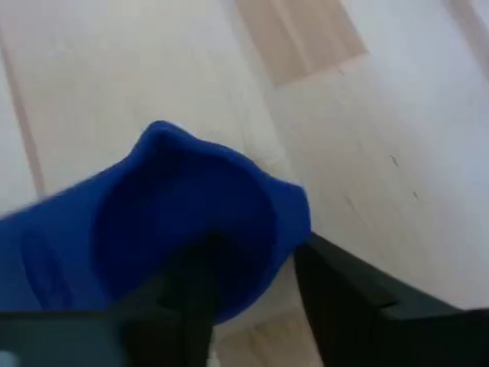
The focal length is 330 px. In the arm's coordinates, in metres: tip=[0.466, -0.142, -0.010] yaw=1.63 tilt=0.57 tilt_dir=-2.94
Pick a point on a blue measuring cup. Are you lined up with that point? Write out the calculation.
Blue measuring cup: pixel (191, 224)
Spot straight below the gripper: (254, 244)
Offset right in the image ~ -0.018 m
Offset up in the image ~ 0.006 m
Image right, in the arm's axes = (cos(yaw), sin(yaw)) = (cos(1.63), sin(1.63)) = (-0.059, 0.998)
Image up, in the arm's axes = (-sin(yaw), cos(yaw)) = (-0.998, -0.059)
Move = offset right * image right + offset up * image up = -0.018 * (-0.059, 0.998) + 0.006 * (-0.998, -0.059) = (-0.005, -0.018) m
Target = tip + move = (0.466, -0.142) + (-0.005, -0.018) = (0.461, -0.160) m
Length of the move = sqrt((-0.005)**2 + (-0.018)**2) = 0.019 m
Lined up (within 0.02 m)? 0.019 < 0.02, so yes
